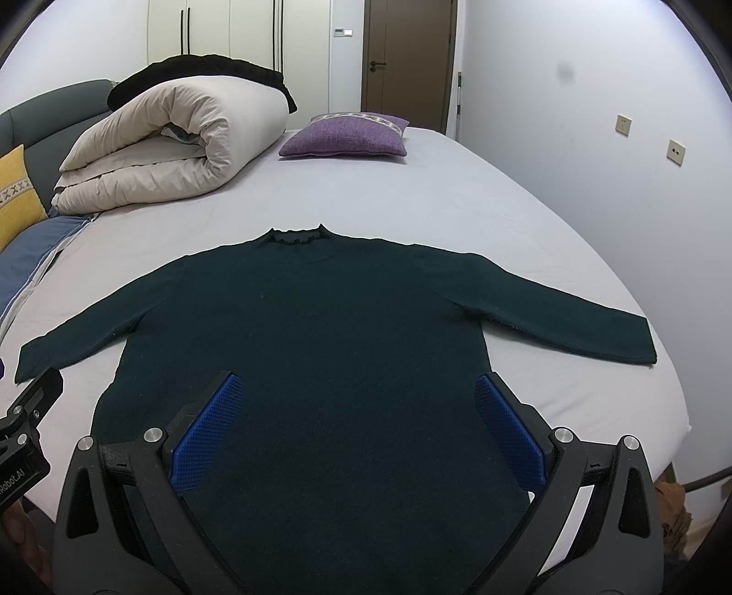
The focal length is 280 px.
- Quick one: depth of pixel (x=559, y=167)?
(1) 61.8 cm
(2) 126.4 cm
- (2) 126.4 cm
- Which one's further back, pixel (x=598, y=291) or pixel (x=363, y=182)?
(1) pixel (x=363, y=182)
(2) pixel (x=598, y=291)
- (1) pixel (x=363, y=182)
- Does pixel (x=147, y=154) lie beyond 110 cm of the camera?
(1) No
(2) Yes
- (1) No
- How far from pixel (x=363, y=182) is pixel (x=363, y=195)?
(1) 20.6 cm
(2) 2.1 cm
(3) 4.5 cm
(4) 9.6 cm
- (4) 9.6 cm
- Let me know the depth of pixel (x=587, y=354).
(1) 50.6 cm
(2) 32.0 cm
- (2) 32.0 cm
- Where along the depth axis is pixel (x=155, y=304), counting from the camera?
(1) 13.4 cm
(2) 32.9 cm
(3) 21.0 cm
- (2) 32.9 cm
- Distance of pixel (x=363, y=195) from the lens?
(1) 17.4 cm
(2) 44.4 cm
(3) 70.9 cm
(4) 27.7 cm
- (3) 70.9 cm
